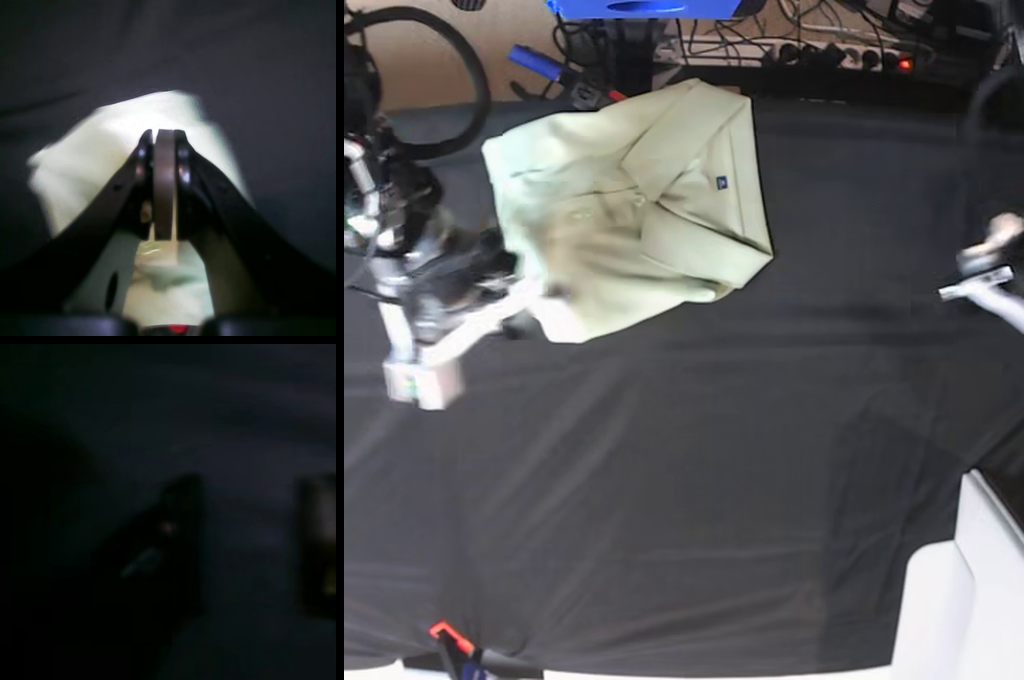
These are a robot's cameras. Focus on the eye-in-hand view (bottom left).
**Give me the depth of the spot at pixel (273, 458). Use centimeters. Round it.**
about 19 cm

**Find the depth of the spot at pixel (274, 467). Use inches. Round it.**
about 7 in

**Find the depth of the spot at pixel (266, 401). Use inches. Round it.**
about 7 in

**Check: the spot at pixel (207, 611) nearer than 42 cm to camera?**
yes

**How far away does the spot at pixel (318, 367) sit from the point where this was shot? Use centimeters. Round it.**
about 18 cm

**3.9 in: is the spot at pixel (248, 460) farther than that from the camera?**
yes

